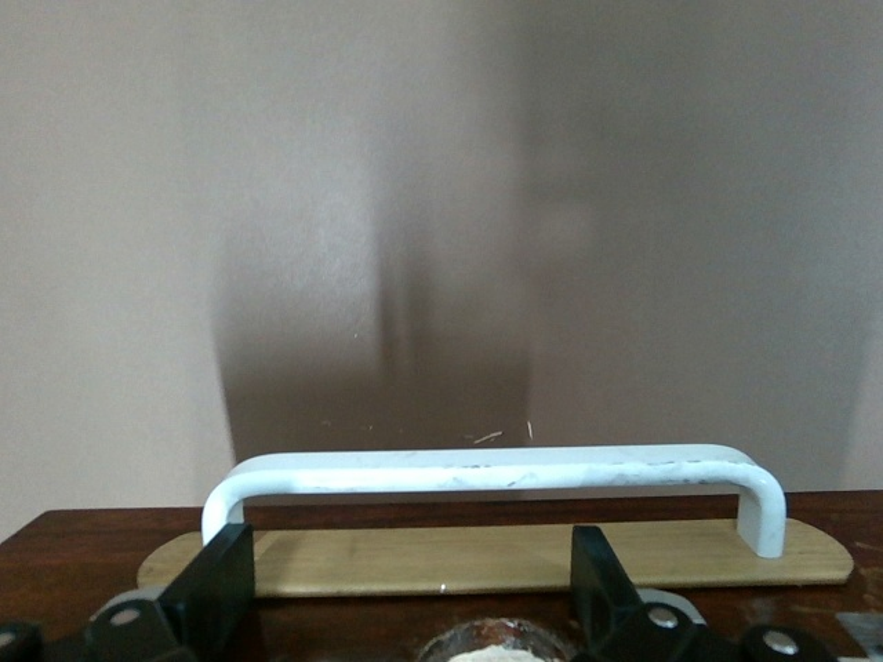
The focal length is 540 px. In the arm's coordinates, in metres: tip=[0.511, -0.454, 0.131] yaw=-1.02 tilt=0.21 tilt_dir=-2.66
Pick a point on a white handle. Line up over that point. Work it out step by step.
White handle: pixel (378, 472)
Where the gripper would land: (412, 538)
Gap right in the picture ≈ -0.007 m
Gap up in the picture ≈ 0.031 m
Picture right, in the arm's axes = (cos(yaw), sin(yaw)) = (cos(-1.02), sin(-1.02)) = (0.523, -0.852)
Picture up, in the arm's axes = (-sin(yaw), cos(yaw)) = (0.852, 0.523)
Move = gap right * picture right + gap up * picture up = -0.007 * (0.523, -0.852) + 0.031 * (0.852, 0.523) = (0.023, 0.022) m
Target = tip + move = (0.511, -0.454) + (0.023, 0.022) = (0.534, -0.432) m
Distance to move = sqrt(0.023^2 + 0.022^2) = 0.032 m
Lined up before moving (within 0.02 m)? 0.032 >= 0.02, so no
